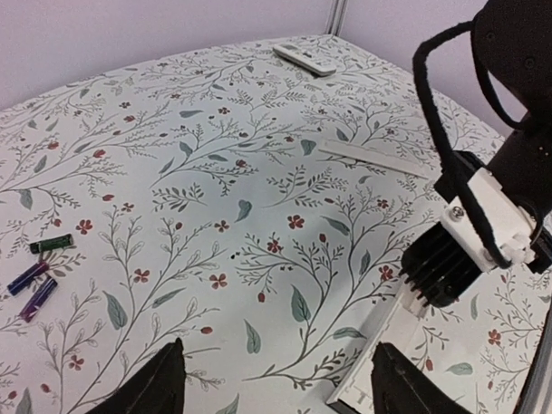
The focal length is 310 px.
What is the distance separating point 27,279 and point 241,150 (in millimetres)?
257

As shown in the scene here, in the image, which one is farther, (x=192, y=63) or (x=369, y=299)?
(x=192, y=63)

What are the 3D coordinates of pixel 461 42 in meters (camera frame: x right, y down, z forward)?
(0.419, -0.371, 0.543)

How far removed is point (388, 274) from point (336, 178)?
0.126m

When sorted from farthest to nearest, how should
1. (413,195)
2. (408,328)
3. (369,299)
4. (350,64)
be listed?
(350,64) > (413,195) > (369,299) > (408,328)

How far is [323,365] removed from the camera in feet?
0.661

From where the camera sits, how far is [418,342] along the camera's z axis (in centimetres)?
21.9

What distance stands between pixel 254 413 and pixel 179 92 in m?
0.409

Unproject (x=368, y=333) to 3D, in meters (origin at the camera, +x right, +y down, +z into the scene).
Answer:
(0.072, 0.100, 0.222)

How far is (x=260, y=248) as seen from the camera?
26.3 cm

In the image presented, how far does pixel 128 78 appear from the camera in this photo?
0.435 metres

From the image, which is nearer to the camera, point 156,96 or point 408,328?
point 408,328

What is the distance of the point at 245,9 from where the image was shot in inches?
22.34

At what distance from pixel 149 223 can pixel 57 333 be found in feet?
0.412

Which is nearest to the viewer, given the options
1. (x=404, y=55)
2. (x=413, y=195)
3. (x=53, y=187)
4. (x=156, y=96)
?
(x=53, y=187)

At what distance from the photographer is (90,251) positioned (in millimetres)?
231

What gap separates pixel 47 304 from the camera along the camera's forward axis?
19.2 cm

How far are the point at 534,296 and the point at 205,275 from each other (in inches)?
14.12

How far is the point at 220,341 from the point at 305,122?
0.302m

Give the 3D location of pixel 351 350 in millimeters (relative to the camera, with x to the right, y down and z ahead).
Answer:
(56, 108, 211)

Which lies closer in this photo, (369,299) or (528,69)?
(528,69)

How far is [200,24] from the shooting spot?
52.6cm

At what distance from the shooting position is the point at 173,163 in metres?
0.316
